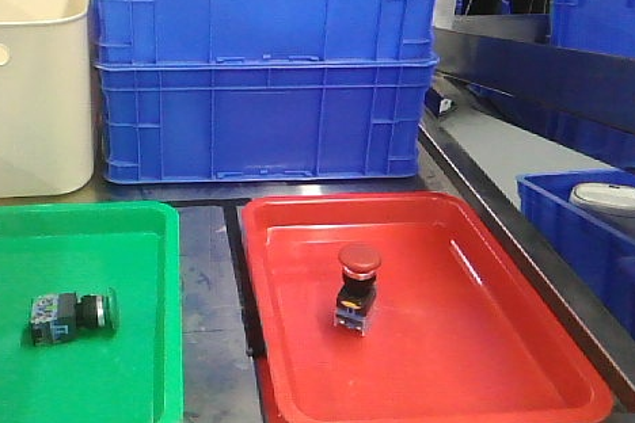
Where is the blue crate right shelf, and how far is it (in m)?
(601, 2), 0.963 m
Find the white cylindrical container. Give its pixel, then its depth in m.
(628, 208), 1.143 m
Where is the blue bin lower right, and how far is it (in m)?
(605, 262), 1.006 m
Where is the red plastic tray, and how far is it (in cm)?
(453, 339), 61.8 cm
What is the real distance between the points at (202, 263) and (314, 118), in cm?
24.1
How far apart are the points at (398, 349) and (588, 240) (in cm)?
61.5
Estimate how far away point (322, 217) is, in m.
0.778
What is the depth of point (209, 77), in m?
0.813
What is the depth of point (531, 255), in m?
0.705
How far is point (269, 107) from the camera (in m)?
0.835
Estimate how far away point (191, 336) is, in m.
0.627
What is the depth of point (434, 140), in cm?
94.9
